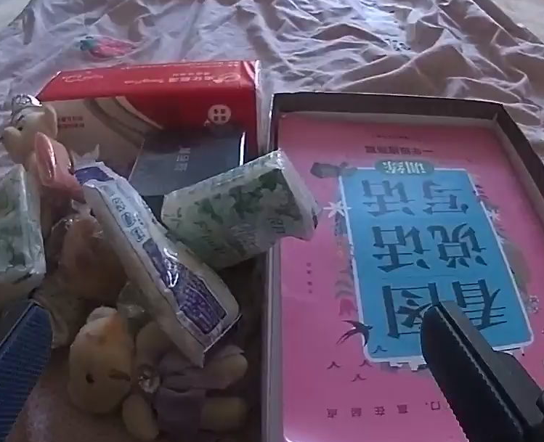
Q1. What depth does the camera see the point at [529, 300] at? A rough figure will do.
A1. approximately 27 centimeters

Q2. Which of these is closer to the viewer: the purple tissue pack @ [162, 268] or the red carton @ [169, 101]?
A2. the purple tissue pack

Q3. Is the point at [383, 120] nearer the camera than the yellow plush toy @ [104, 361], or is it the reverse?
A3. the yellow plush toy @ [104, 361]

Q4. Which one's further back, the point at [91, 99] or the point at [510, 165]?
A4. the point at [510, 165]

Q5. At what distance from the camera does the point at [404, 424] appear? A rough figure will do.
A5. approximately 22 centimeters

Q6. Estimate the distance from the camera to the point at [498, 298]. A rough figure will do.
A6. approximately 27 centimeters

